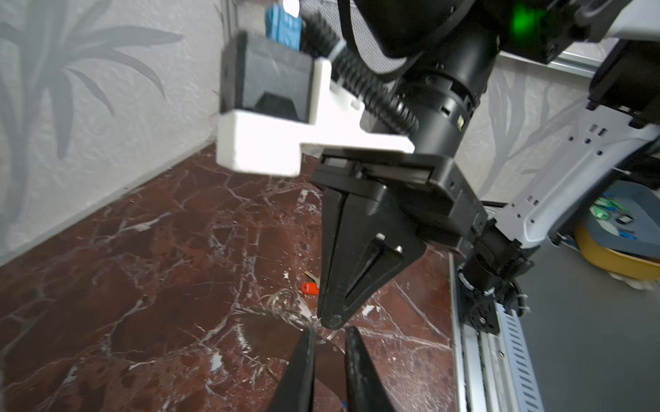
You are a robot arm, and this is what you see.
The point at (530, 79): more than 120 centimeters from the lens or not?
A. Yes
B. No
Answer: B.
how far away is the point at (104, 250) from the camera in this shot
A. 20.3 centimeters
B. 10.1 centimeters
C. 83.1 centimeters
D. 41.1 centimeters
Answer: D.
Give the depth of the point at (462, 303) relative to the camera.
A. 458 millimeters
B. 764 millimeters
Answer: A.
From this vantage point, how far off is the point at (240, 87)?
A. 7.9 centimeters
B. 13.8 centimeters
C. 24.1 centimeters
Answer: A.
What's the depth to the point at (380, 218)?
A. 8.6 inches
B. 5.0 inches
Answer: B.
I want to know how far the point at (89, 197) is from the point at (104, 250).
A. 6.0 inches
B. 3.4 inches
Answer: A.
